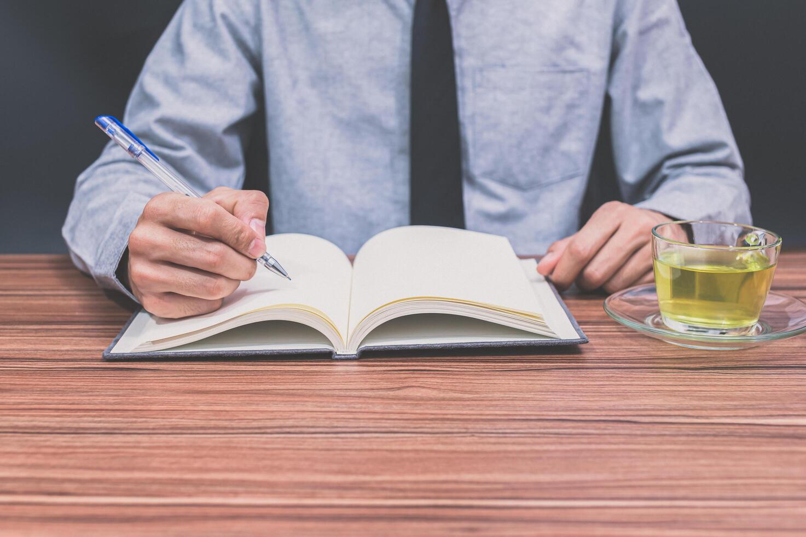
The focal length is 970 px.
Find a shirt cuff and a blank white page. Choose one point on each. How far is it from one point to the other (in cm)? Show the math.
Shirt cuff: pixel (117, 244), depth ≈ 62.8 cm
Blank white page: pixel (276, 290), depth ≈ 58.4 cm
Offset in the image plane ≈ 11.2 cm
Depth offset = 62.8 - 58.4 = 4.4 cm
Distance = √(offset in the image plane² + depth offset²) = √(11.2² + 4.4²) = 12.0 cm
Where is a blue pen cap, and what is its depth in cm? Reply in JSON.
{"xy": [122, 136], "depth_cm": 61.0}
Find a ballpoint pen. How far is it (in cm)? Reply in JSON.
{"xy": [163, 172], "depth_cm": 62.2}
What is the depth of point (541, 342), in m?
0.549
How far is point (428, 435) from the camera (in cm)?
47.3
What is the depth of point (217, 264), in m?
0.564
